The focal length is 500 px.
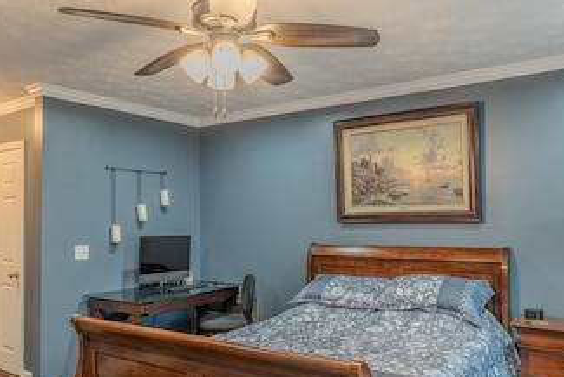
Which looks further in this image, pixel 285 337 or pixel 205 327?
pixel 205 327

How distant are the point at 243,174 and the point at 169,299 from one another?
1.54 m

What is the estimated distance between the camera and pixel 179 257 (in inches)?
191

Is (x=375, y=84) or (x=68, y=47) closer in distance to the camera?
(x=68, y=47)

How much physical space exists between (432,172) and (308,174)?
3.86ft

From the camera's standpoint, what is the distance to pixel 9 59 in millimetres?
3360

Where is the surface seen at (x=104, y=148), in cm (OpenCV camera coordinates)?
(-160, -35, 453)

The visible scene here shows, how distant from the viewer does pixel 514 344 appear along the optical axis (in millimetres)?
3461

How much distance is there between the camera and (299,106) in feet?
15.5

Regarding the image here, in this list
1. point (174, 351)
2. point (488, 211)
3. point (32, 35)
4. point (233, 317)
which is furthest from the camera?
point (233, 317)

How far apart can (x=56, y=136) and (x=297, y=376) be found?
323 cm

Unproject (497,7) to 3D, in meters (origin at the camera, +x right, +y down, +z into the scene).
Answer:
(1.12, -0.93, 2.71)

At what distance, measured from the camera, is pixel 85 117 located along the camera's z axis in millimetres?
4386

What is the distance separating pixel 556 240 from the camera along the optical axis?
3498 millimetres

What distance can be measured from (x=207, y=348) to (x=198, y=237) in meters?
3.42

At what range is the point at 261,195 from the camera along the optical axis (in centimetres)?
496

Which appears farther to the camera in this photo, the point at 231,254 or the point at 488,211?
the point at 231,254

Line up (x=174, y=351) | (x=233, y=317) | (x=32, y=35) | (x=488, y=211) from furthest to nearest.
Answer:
(x=233, y=317) → (x=488, y=211) → (x=32, y=35) → (x=174, y=351)

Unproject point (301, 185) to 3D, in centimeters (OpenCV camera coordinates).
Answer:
(17, -2, 472)

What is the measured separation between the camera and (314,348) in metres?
2.89

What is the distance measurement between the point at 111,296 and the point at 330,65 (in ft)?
8.64

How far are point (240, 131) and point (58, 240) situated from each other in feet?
6.70

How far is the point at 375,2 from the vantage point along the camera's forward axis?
260cm
